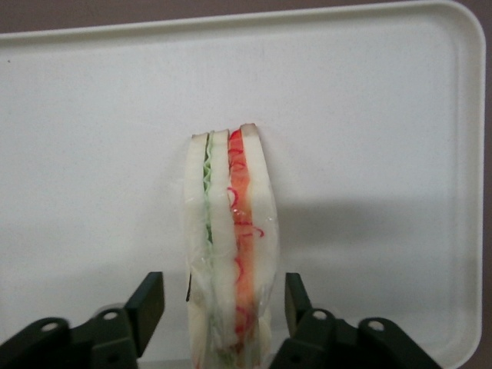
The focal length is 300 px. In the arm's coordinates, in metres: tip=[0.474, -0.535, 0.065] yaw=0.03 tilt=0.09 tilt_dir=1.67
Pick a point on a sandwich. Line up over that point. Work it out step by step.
Sandwich: at (230, 246)
Spot straight below the gripper: (226, 283)
Offset right in the image ≈ 0.004 m
Offset up in the image ≈ 0.024 m
Image right, in the arm's axes = (cos(yaw), sin(yaw)) = (cos(0.03), sin(0.03)) = (1.000, 0.030)
Image up, in the arm's axes = (-sin(yaw), cos(yaw)) = (-0.030, 1.000)
Move = offset right × image right + offset up × image up = 0.004 × (1.000, 0.030) + 0.024 × (-0.030, 1.000) = (0.003, 0.024) m
Target = tip + move = (0.474, -0.535) + (0.003, 0.024) = (0.477, -0.511) m
Distance to move = √(0.003² + 0.024²) = 0.024 m
Lined up already (within 0.02 m)? 0.024 ≥ 0.02, so no
